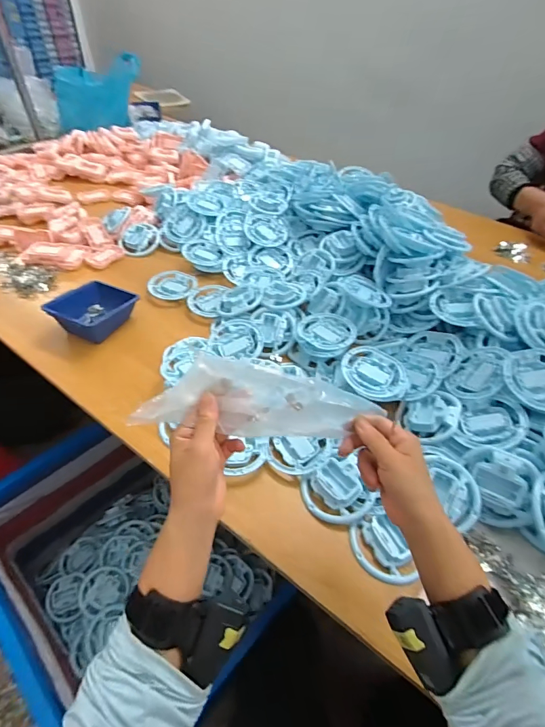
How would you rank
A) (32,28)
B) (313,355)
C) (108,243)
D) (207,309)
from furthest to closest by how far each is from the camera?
(32,28) > (108,243) > (207,309) > (313,355)

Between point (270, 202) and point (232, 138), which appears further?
point (232, 138)

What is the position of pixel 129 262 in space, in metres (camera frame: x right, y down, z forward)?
(-0.343, -0.241, 0.911)

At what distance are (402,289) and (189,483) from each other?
1.890ft

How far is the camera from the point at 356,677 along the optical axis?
2.538ft

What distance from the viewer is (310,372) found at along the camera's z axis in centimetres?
69.0

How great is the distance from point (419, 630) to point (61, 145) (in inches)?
59.18

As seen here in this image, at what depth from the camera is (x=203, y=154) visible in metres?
1.177

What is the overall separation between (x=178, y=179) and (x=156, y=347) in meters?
0.729

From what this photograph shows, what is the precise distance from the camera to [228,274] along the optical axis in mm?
860

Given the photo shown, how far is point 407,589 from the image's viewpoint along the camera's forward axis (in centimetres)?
44.2

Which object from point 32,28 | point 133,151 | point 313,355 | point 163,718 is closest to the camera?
point 163,718

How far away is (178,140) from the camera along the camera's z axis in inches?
48.26

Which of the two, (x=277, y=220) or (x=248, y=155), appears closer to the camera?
(x=277, y=220)

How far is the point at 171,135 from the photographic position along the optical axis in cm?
123.4

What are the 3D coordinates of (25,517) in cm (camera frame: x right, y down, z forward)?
(-58.8, 36.7, 90.6)

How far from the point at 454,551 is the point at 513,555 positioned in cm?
21.8

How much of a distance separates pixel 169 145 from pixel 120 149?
182 millimetres

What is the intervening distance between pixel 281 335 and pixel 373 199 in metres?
0.436

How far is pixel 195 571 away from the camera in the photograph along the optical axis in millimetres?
336

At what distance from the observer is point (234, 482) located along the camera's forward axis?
0.538 meters

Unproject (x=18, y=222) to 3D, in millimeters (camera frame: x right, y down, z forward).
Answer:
(-668, -370, 1001)

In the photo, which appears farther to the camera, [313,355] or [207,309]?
[207,309]
